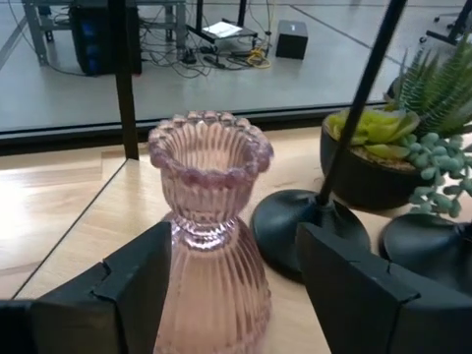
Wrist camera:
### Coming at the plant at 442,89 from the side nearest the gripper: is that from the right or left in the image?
Left.

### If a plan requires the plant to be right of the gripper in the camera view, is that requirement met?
Yes.

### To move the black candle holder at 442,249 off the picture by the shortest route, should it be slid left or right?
Right.

